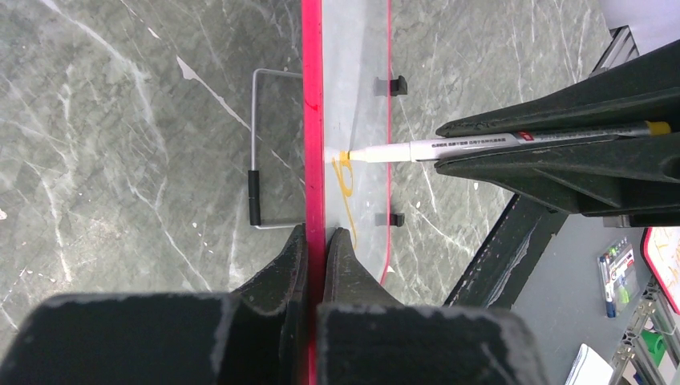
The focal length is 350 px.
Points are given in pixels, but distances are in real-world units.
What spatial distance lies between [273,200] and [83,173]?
15.9 centimetres

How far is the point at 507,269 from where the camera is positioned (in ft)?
1.742

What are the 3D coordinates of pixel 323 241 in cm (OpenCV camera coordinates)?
(-0.5, 1.6, 11.9)

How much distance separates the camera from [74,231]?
27.4 centimetres

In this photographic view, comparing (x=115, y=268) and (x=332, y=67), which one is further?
(x=115, y=268)

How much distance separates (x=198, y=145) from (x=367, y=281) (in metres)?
0.268

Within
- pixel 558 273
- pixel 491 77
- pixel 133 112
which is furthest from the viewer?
pixel 558 273

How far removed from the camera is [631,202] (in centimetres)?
14.9

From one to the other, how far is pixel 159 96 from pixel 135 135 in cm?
3.9

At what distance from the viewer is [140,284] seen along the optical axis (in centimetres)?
29.9

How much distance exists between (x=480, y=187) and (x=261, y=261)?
0.325m

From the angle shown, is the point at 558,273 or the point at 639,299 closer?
the point at 558,273

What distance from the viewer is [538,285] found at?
57.4 cm

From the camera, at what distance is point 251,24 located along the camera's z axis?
32.4cm

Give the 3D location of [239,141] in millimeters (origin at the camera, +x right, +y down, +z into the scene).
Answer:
(-95, -50, 328)

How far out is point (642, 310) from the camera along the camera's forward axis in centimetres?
76.5

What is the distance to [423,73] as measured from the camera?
16.80 inches

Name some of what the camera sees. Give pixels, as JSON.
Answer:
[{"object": "thin wire bracket", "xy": [254, 192]}]
